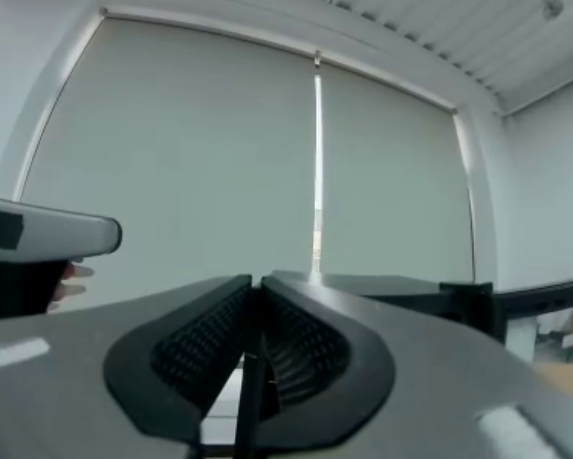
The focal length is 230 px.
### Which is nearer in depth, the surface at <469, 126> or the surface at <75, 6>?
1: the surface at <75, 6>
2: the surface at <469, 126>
1

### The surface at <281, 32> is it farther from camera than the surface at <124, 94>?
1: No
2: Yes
2

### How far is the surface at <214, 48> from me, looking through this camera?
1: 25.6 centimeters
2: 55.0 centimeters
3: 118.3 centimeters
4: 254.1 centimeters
3

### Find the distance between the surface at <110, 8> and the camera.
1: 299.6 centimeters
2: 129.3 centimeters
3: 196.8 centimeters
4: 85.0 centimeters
4

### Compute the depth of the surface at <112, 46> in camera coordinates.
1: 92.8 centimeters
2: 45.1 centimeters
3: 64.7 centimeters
1

